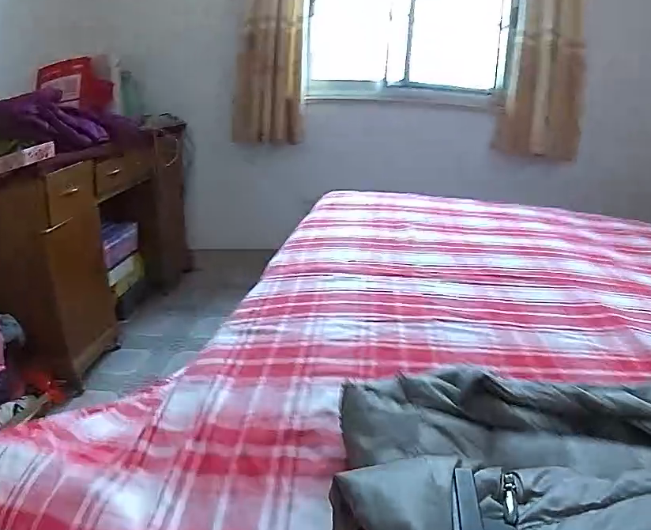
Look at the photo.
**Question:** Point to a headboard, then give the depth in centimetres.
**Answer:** not in frame

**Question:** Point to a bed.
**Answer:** x=502, y=303

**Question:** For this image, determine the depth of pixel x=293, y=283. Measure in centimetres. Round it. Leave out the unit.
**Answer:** 83

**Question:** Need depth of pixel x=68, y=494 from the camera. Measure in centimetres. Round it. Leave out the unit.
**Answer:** 35

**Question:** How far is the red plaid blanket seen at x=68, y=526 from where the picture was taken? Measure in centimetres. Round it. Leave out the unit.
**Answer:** 32

